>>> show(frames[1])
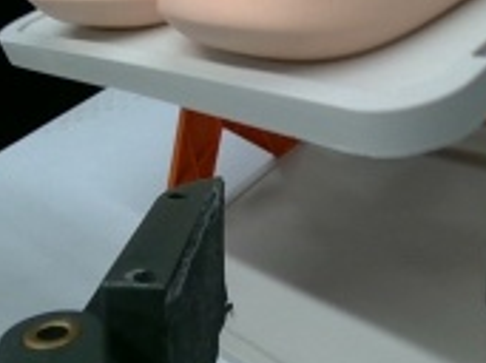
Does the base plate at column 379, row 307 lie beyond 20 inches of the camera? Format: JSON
{"result": false}
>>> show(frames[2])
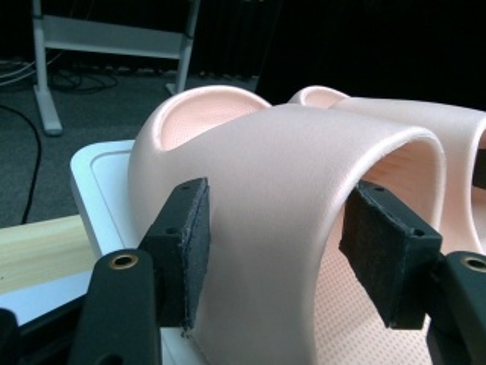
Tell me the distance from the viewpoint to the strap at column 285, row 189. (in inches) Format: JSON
{"result_in": 3.3}
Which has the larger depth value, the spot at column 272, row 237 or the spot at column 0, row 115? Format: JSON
{"result": "spot at column 0, row 115"}
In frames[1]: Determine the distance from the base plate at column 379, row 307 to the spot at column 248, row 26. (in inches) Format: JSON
{"result_in": 7.5}
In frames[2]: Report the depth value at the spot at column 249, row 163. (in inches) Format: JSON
{"result_in": 3.8}
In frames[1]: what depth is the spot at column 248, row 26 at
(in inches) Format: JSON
{"result_in": 6.5}
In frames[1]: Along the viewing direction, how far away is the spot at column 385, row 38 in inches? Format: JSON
{"result_in": 6.6}
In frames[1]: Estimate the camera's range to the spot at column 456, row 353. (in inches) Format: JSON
{"result_in": 10.7}
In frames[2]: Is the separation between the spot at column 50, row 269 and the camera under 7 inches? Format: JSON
{"result": false}
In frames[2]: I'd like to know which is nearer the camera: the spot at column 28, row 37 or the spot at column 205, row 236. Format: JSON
{"result": "spot at column 205, row 236"}
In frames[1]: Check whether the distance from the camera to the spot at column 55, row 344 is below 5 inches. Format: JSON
{"result": true}
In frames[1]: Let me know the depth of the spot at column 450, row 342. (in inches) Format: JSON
{"result_in": 11.0}
